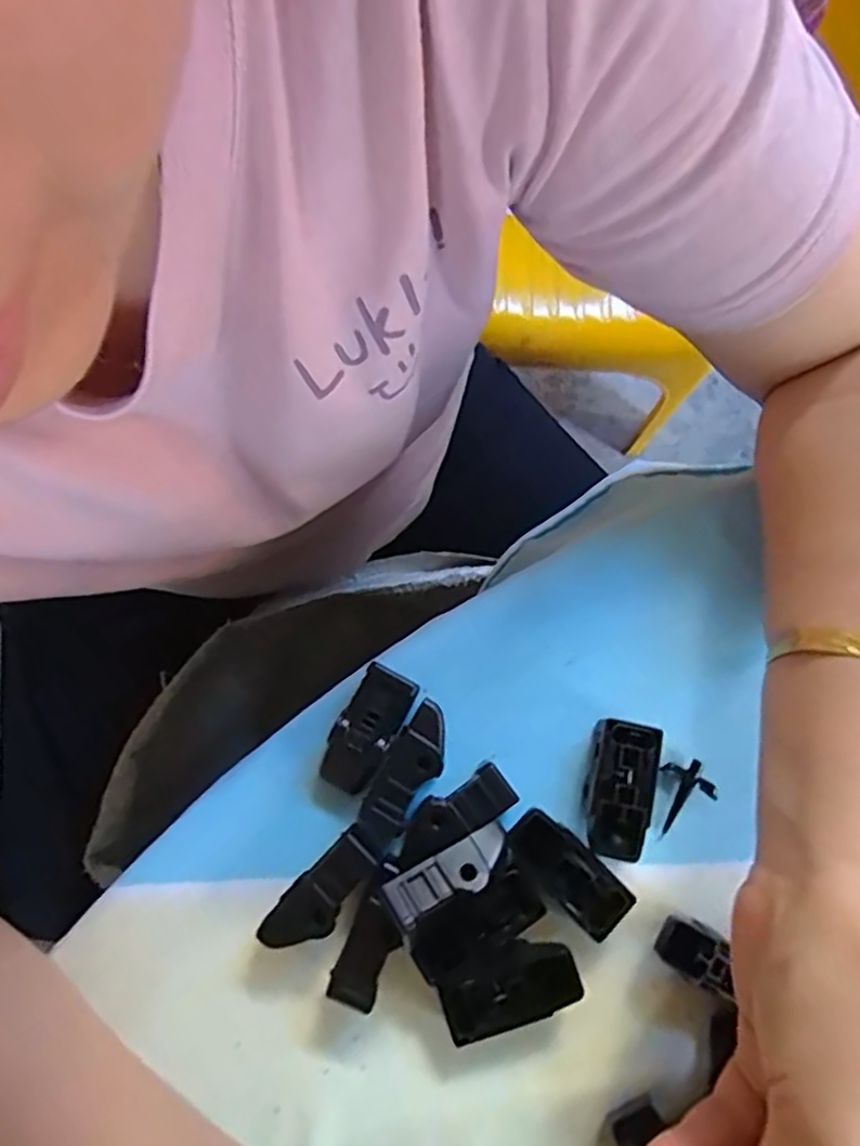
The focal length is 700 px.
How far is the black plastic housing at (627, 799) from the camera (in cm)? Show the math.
Edge pixels: (630, 722), (606, 858)
True span ≈ 5.2 cm
Apparent span = √((630 − 606)² + (858 − 722)²) = 138 px
Depth = focal length × true span / apparent span = 700 × 5.2 / 138 = 26.4 cm
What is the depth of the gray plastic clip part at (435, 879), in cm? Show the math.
Edge pixels: (387, 907), (504, 836)
True span ≈ 4.7 cm
Apparent span = √((504 − 387)² + (907 − 836)²) = 137 px
Depth = focal length × true span / apparent span = 700 × 4.7 / 137 = 24.0 cm
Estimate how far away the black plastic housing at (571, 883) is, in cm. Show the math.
Edge pixels: (516, 822), (618, 924)
True span ≈ 5.3 cm
Apparent span = √((618 − 516)² + (924 − 822)²) = 144 px
Depth = focal length × true span / apparent span = 700 × 5.3 / 144 = 25.8 cm
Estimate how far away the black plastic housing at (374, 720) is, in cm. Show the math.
Edge pixels: (397, 674), (332, 785)
True span ≈ 5.0 cm
Apparent span = √((397 − 332)² + (785 − 674)²) = 129 px
Depth = focal length × true span / apparent span = 700 × 5.0 / 129 = 27.1 cm
